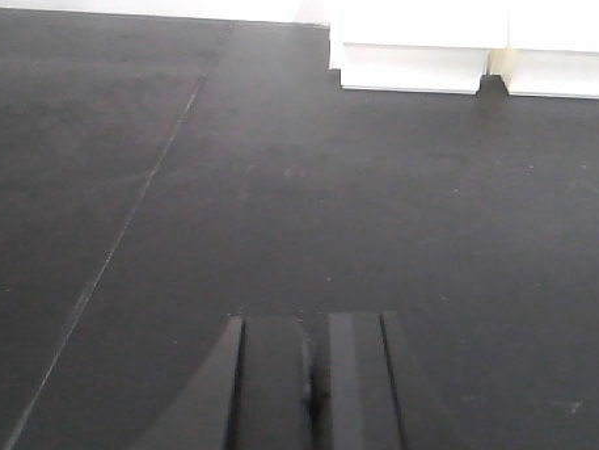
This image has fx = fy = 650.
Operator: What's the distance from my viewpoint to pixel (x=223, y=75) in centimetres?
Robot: approximately 63.0cm
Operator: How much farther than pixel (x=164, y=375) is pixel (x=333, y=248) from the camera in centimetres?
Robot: approximately 8.6cm
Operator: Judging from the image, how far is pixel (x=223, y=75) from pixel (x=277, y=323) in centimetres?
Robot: approximately 55.0cm
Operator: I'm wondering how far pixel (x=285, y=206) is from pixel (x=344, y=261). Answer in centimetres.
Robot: approximately 6.9cm
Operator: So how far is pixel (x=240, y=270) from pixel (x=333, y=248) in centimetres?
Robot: approximately 6.0cm
